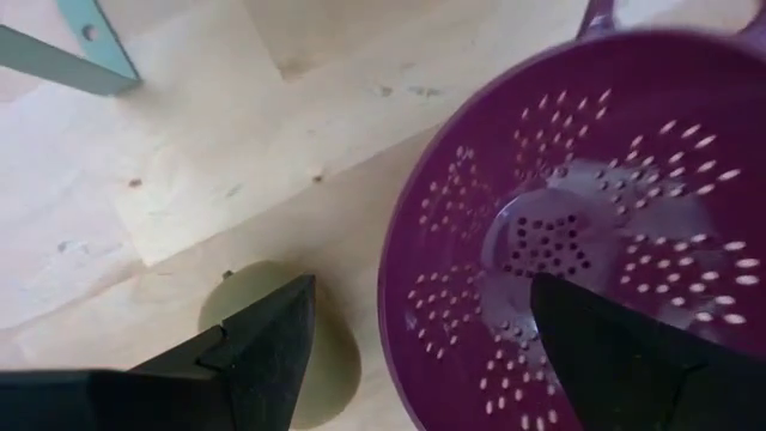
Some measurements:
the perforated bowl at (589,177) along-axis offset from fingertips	6.3 centimetres
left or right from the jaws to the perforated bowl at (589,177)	Right
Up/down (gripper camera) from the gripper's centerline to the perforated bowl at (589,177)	Up
